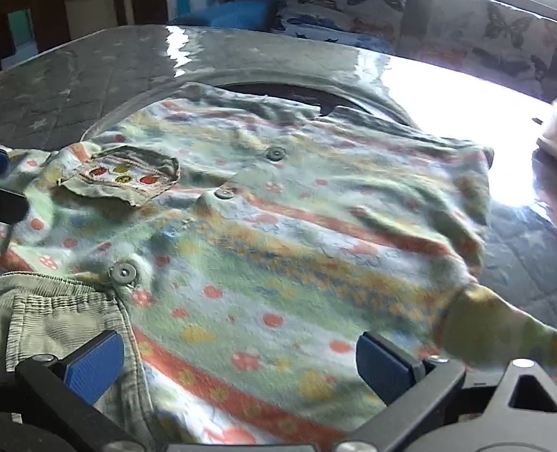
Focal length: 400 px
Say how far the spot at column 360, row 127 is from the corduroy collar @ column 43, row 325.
12.1 in

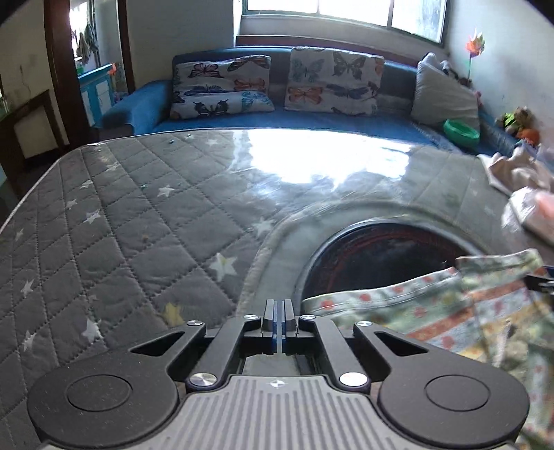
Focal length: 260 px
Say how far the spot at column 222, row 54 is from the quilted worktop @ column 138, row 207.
61.7 in

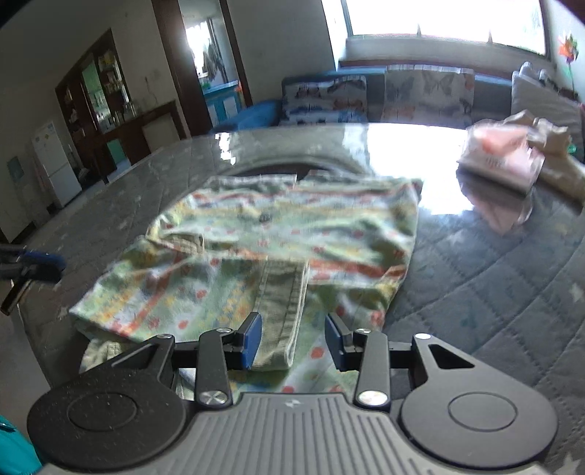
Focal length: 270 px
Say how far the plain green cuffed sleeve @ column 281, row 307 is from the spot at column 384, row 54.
100.9 in

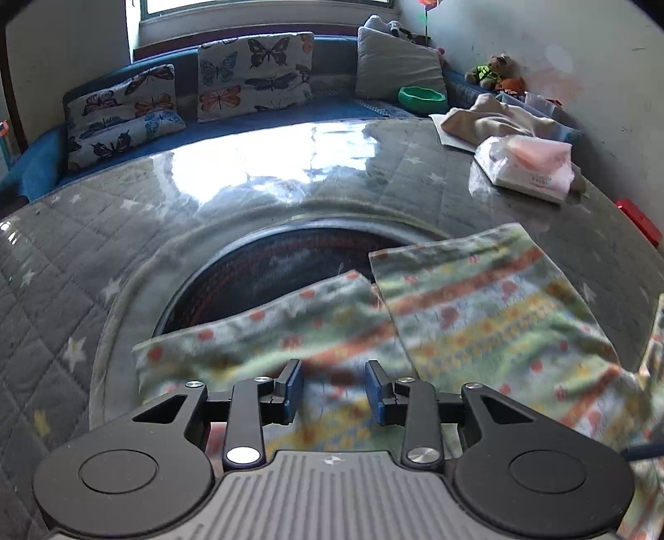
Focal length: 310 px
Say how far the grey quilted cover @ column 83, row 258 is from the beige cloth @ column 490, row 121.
22.2 in

